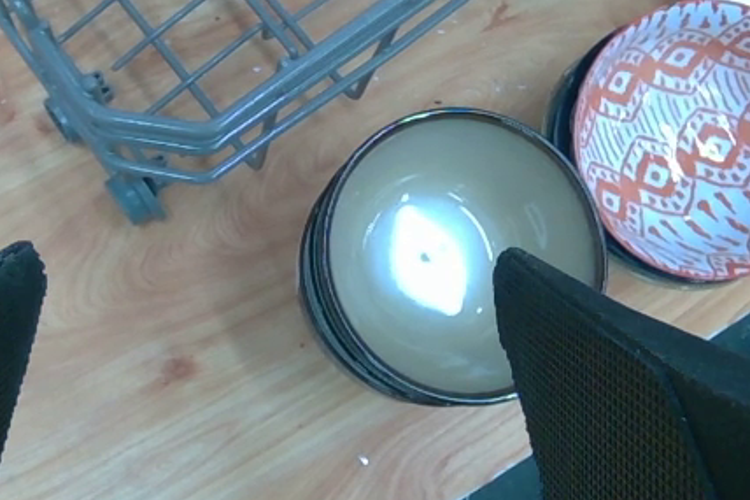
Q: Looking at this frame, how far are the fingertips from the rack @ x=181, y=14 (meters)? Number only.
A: 0.272
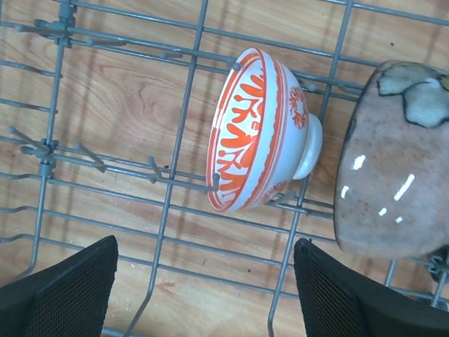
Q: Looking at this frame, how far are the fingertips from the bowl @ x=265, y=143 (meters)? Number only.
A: 0.080
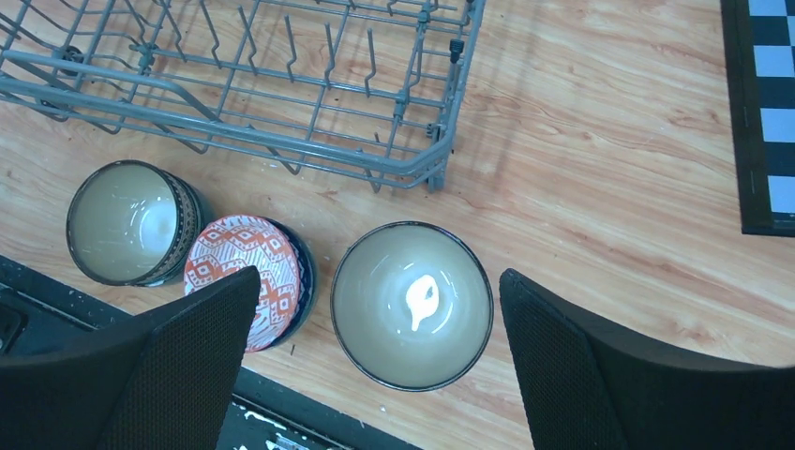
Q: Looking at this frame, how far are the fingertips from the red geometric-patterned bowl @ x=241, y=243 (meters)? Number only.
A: 0.263
